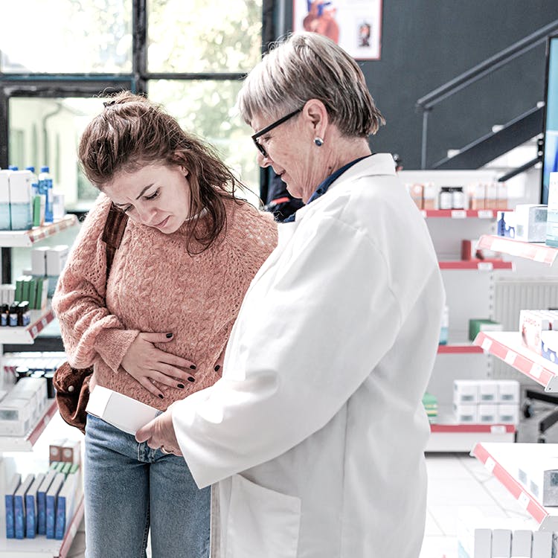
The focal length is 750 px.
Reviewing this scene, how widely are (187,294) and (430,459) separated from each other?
370 centimetres

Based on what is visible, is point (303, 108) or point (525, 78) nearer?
point (303, 108)

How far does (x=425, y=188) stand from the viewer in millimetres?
5344

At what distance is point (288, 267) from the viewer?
1351 mm

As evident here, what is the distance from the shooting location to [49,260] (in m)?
3.92

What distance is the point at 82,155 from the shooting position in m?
1.85

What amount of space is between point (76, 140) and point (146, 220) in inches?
216

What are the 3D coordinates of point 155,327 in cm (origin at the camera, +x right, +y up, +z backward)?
(-32, -13, -198)

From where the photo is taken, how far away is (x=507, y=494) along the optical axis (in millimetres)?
4566

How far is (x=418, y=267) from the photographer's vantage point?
1.37 metres

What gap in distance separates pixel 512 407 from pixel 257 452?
4144mm

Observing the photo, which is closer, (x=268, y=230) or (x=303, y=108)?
(x=303, y=108)

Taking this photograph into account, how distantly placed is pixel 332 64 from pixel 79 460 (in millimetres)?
3075

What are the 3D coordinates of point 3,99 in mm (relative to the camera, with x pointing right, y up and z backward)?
(-2523, 1645, -6887)

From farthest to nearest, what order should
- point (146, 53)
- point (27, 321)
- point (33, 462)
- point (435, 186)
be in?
1. point (146, 53)
2. point (435, 186)
3. point (33, 462)
4. point (27, 321)

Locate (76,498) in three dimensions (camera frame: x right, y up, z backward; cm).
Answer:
(-102, -111, -379)

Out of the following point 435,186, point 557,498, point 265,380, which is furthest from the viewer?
point 435,186

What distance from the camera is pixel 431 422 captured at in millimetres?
5125

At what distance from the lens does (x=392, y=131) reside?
706cm

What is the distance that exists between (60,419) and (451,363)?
2.98 m

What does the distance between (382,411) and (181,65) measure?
6031 mm

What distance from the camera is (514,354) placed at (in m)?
2.96
